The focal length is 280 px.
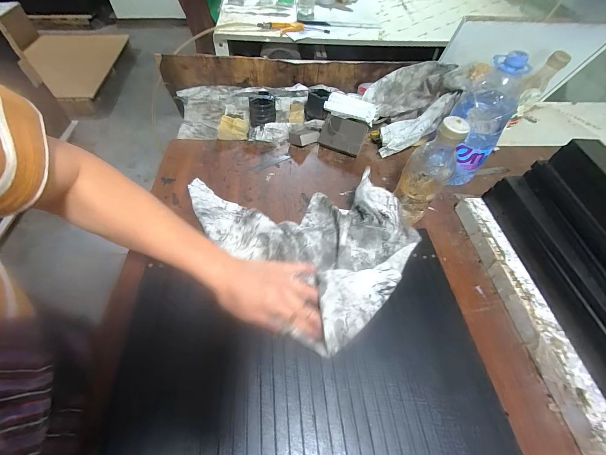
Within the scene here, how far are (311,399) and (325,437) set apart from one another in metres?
0.040

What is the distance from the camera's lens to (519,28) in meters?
0.631

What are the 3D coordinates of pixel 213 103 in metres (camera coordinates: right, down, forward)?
(-0.249, -0.344, 0.792)

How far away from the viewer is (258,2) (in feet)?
4.099

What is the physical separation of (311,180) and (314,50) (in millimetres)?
790

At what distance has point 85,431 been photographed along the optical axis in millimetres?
333

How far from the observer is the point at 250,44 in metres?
1.088

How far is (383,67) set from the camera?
76.7 cm

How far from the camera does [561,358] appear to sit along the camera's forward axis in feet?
1.265

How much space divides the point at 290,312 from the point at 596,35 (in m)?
0.897

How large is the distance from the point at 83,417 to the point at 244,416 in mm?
189

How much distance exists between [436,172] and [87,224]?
18.70 inches

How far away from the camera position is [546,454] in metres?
0.356

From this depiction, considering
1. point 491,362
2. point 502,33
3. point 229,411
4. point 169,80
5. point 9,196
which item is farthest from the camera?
point 169,80

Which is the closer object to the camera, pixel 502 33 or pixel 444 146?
pixel 444 146

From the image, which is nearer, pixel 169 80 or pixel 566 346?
pixel 566 346

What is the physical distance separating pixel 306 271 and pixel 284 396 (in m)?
0.163

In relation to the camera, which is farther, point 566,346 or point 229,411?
point 566,346

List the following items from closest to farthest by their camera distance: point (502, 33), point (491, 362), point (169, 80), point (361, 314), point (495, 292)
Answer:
point (361, 314) < point (491, 362) < point (495, 292) < point (502, 33) < point (169, 80)

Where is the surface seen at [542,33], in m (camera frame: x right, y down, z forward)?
(0.536, -0.434, 0.636)

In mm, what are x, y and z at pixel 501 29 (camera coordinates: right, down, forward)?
(441, -441, 634)

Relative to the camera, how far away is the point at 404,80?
2.362 feet

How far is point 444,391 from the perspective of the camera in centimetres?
36.0
